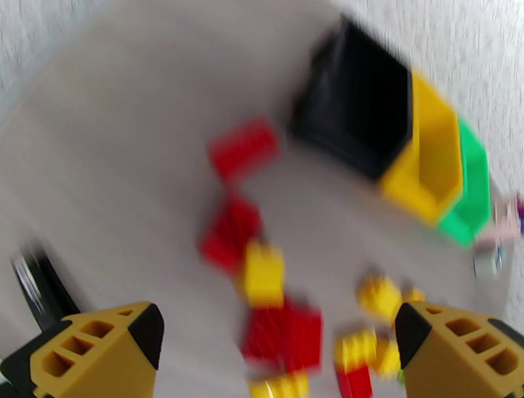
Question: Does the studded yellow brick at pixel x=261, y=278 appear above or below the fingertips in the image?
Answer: The studded yellow brick at pixel x=261, y=278 appears above the fingertips in the image.

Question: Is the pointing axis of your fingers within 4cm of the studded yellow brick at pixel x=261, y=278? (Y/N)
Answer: N

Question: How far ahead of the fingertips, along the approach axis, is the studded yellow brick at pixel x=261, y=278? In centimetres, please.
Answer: Around 10cm forward.

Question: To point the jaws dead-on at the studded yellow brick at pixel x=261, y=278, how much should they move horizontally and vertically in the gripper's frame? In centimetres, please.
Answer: You'd move 1cm left and 8cm down.

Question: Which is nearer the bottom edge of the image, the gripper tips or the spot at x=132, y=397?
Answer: The spot at x=132, y=397 is closer to the bottom edge than the gripper tips.

